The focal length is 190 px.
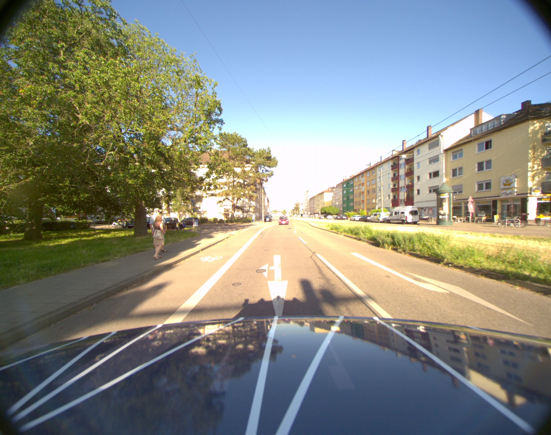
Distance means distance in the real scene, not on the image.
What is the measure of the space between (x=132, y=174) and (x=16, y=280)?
615cm

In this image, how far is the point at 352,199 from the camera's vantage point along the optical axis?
245 feet

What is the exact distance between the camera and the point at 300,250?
350 inches

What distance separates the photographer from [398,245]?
7645 mm

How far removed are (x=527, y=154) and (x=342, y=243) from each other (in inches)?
1194

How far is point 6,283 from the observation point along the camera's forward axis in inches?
178

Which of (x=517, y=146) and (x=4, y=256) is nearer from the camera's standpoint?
(x=4, y=256)

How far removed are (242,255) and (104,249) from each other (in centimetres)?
636

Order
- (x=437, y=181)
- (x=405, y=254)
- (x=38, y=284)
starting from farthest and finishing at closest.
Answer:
(x=437, y=181)
(x=405, y=254)
(x=38, y=284)

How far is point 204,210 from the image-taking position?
2069 inches

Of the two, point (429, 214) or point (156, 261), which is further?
point (429, 214)

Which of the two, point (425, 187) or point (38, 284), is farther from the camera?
point (425, 187)

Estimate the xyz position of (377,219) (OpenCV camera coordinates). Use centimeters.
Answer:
(1995, -8, 3844)

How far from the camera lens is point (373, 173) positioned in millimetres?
58886

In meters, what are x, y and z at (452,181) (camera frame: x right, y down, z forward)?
(29.77, -6.45, 32.75)

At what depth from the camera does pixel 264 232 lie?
18.3m

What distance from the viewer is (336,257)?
726cm

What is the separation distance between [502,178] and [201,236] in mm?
37411

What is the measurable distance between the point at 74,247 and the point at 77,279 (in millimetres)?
7364

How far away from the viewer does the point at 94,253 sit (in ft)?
25.5

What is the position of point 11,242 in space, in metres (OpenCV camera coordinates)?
(-16.68, 1.42, 12.18)

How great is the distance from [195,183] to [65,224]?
17045mm

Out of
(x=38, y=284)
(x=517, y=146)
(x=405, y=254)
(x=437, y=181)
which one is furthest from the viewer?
(x=437, y=181)
